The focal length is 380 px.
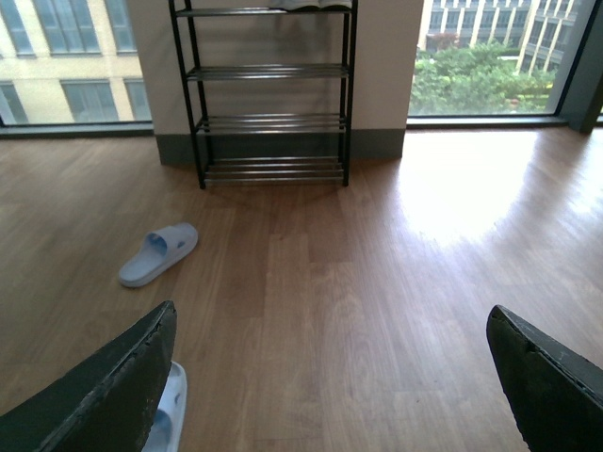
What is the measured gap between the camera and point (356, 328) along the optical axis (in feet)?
2.469

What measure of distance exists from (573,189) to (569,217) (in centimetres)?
21.5

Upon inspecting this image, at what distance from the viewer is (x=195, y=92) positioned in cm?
130.4

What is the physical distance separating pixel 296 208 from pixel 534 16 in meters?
1.385

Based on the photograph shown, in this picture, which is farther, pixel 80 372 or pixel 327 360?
pixel 327 360

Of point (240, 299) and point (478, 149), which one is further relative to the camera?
point (478, 149)

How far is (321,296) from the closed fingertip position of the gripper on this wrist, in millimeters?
738

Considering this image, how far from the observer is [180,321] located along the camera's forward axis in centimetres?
77.0

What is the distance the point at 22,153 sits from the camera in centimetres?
160.8

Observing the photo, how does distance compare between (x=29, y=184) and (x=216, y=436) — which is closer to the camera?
(x=216, y=436)

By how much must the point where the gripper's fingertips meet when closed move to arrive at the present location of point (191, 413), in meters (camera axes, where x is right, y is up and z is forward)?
(-0.188, -0.278, 0.509)

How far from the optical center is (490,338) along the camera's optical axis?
9.7 centimetres

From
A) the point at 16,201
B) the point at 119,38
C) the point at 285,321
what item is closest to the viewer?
the point at 285,321

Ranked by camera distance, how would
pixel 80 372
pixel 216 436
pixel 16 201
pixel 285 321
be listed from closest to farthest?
pixel 80 372 → pixel 216 436 → pixel 285 321 → pixel 16 201

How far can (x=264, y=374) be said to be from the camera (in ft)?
2.190

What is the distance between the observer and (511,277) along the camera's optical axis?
87.1 cm

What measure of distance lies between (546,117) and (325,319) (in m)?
1.675

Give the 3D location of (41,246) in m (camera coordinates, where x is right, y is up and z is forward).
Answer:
(-0.699, -0.042, 1.000)

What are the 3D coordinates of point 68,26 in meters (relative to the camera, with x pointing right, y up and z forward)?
(-0.945, 0.825, 1.503)

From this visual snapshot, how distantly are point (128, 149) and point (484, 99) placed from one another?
164.7 cm

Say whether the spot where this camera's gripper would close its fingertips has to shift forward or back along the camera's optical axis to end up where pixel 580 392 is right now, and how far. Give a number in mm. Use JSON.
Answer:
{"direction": "back", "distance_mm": 31}

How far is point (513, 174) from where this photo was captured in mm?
1339

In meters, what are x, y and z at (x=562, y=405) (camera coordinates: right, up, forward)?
(0.051, -0.034, 0.073)

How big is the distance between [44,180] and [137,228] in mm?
577

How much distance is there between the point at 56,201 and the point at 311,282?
92.2 centimetres

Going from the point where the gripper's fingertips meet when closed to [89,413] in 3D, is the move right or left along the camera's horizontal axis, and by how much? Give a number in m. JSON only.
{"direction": "left", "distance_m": 0.045}

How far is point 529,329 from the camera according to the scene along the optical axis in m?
0.086
